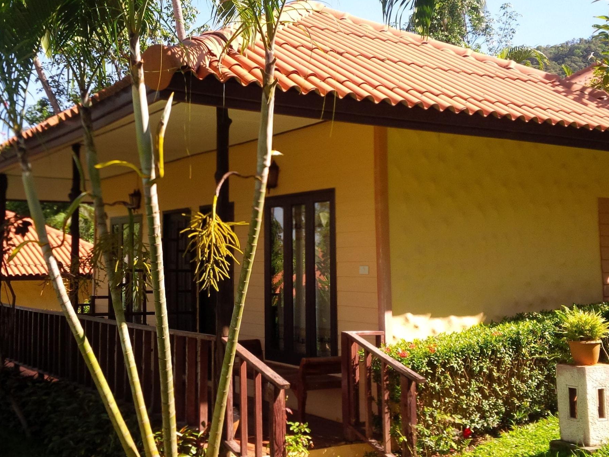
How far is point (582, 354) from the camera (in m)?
5.461
